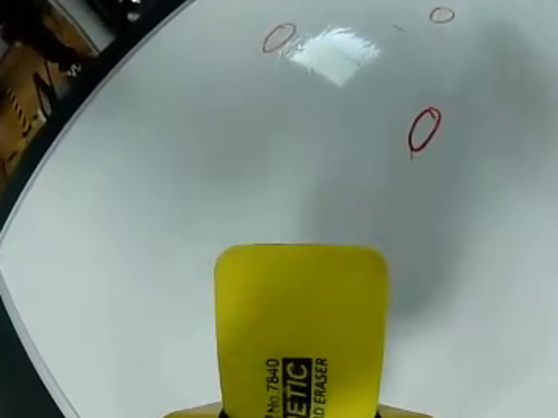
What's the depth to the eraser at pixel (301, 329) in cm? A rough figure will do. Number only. 8
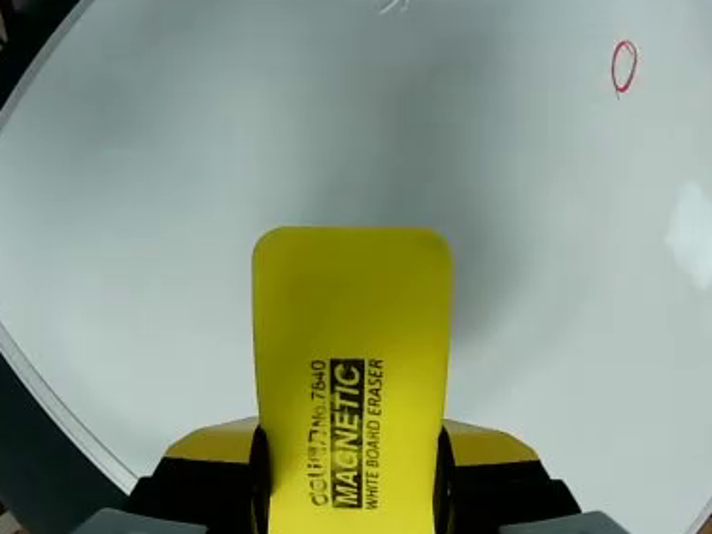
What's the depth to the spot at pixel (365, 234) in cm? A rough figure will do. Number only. 9
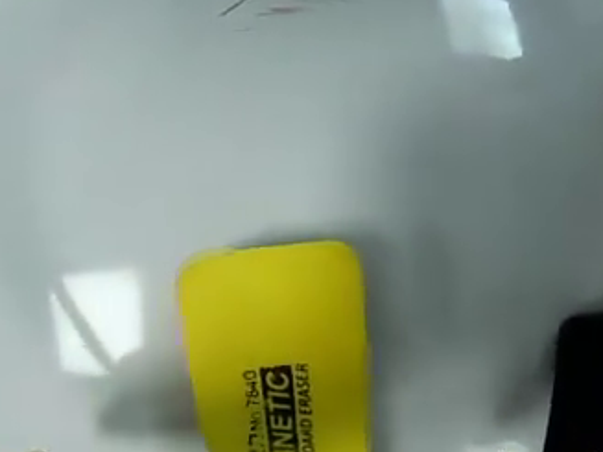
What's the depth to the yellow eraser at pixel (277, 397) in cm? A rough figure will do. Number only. 10
